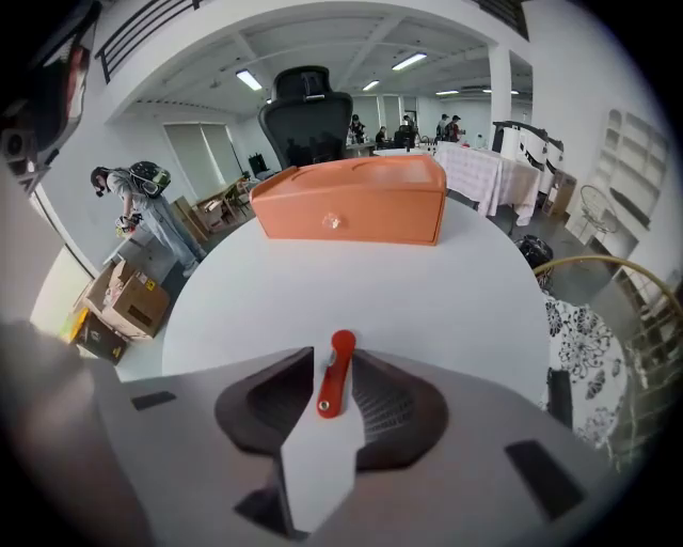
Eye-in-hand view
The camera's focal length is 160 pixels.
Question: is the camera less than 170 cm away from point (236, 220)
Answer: No

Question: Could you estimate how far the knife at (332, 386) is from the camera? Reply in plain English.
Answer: Maybe 10.5 cm.

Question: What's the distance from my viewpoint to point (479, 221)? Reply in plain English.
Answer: Estimated at 18.2 cm.

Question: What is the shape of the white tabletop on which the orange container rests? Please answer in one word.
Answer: Round

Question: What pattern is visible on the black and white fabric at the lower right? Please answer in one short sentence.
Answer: The fabric bears a black floral pattern on a white background.

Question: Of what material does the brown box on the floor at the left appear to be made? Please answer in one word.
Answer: Cardboard

